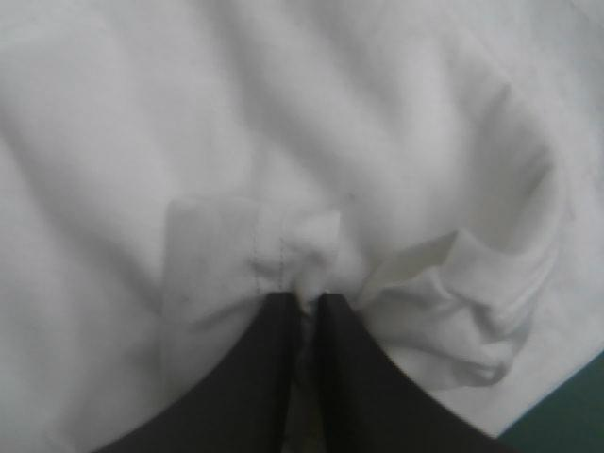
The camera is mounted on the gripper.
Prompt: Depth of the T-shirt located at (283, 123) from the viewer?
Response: It's roughly 0.119m from the lens.

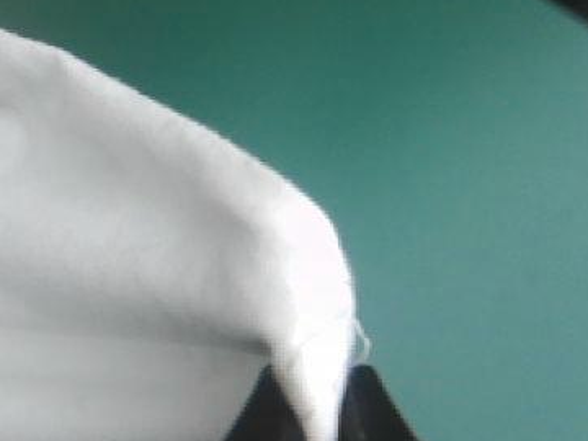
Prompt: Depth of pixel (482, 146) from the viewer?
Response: It's roughly 0.492m from the lens.

